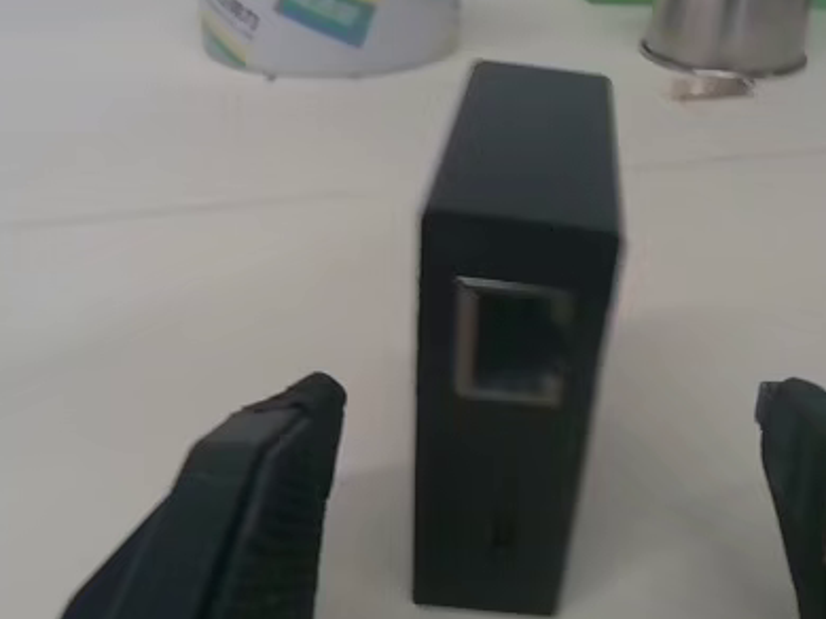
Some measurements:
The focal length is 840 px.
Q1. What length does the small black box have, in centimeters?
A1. 7.9 cm

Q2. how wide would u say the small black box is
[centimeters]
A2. 1.9 cm

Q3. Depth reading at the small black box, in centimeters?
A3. 8.4 cm

